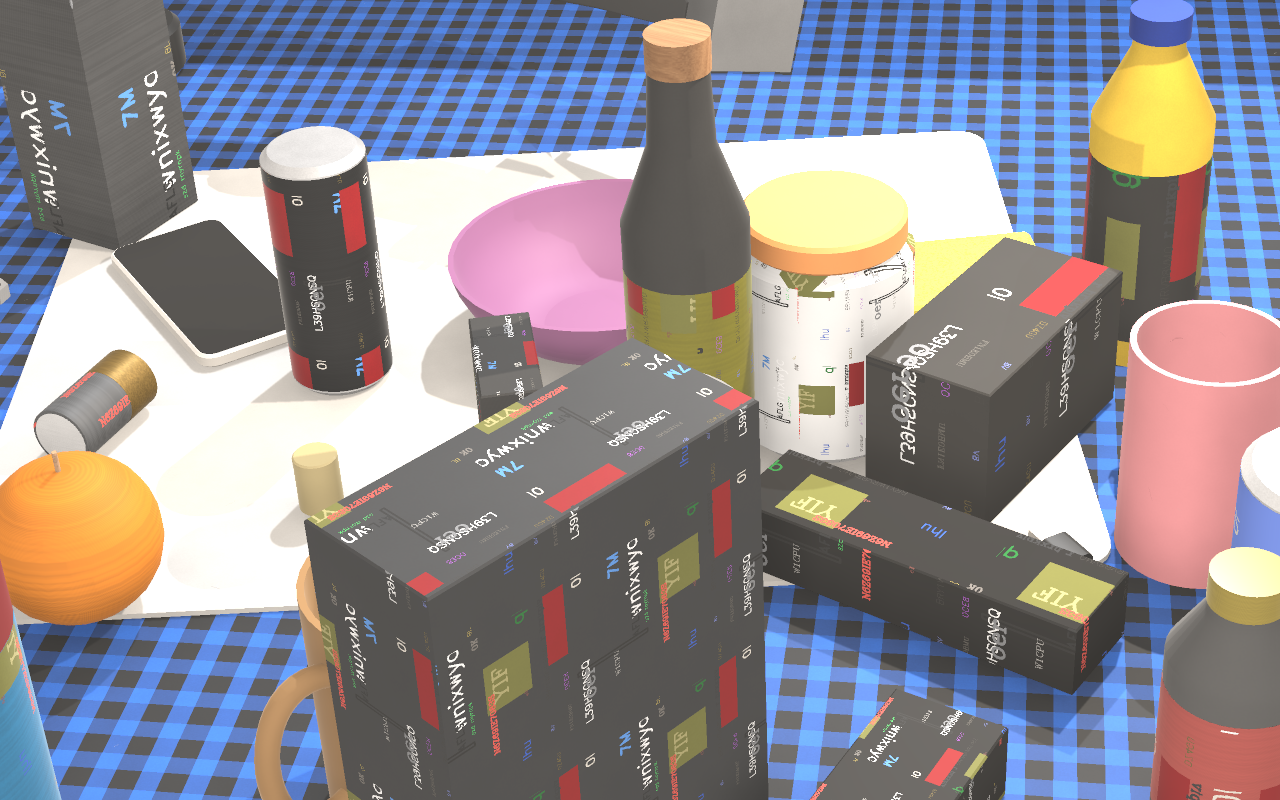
Give the depth of the box located at (992, 377) relative to the camera.
Options: 199.8 cm | 379.0 cm | 105.4 cm
Answer: 105.4 cm
Please tell me whether the bottle located at (687, 219) or the point at (350, 13) is farther from the camera.
Options: the point at (350, 13) | the bottle located at (687, 219)
Answer: the point at (350, 13)
Of the can located at (327, 259) and the mug located at (1191, 432), which sits deeper in the scene?
Options: the mug | the can
Answer: the can
The point at (477, 66): how much farther than the point at (70, 406)?
Options: 19.5 cm | 9.7 cm | 38.9 cm | 4.9 cm
Answer: 38.9 cm
Calculate the distance from the mug located at (1191, 432) to the point at (70, 406).
Options: 54.4 cm | 80.8 cm
Answer: 54.4 cm
